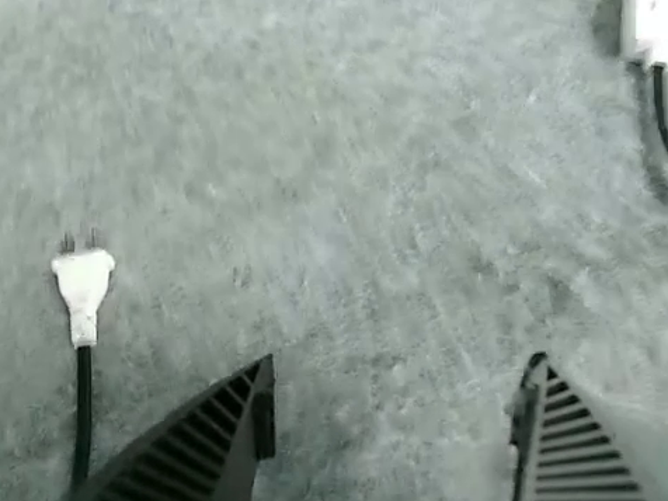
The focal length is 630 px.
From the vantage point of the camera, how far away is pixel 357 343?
0.678 ft

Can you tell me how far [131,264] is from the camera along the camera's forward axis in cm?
22.7

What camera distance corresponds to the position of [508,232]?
0.693ft

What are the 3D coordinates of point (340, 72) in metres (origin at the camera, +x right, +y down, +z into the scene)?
(0.002, -0.067, 0.239)

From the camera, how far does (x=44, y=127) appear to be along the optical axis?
25.0 centimetres

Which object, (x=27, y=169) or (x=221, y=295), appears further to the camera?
(x=27, y=169)

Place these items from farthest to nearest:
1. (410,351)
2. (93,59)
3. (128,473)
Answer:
(93,59) → (410,351) → (128,473)

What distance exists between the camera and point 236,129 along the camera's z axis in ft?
0.782

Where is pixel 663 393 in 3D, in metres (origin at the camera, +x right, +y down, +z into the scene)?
(0.099, 0.043, 0.192)

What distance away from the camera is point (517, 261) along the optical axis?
0.208 meters

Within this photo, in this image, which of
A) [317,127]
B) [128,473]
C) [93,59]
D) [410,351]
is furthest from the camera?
[93,59]

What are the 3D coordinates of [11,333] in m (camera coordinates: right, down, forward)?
(-0.116, 0.030, 0.226)

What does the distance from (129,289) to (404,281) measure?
0.097 metres

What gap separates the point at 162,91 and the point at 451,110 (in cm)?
11.1

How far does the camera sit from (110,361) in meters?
0.217

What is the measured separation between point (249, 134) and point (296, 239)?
0.153 feet

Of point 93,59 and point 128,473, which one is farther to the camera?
point 93,59

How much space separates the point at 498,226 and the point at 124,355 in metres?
0.135

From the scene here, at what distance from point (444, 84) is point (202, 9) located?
0.103 meters

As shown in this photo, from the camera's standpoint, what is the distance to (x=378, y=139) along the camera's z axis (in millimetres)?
228

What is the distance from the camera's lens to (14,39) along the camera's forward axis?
0.869 ft

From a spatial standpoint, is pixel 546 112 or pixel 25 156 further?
pixel 25 156

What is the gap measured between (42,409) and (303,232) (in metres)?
0.108
